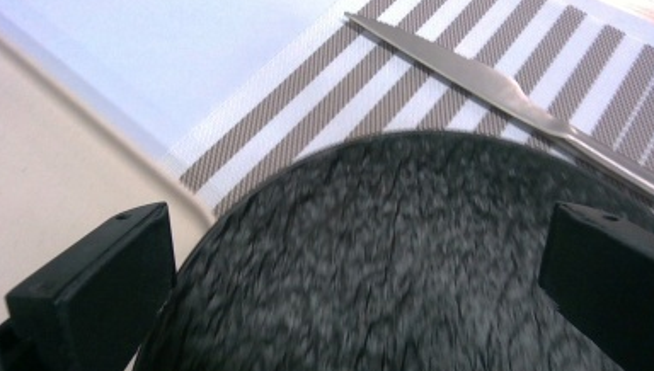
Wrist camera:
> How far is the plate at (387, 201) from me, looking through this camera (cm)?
Approximately 14.5 cm
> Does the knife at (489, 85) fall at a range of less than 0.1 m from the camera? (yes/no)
No
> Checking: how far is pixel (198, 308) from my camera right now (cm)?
Approximately 12.5 cm
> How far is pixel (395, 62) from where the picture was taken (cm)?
Approximately 19.8 cm
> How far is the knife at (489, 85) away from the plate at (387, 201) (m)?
Approximately 0.093 m
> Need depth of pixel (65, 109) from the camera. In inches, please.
Approximately 7.0 in
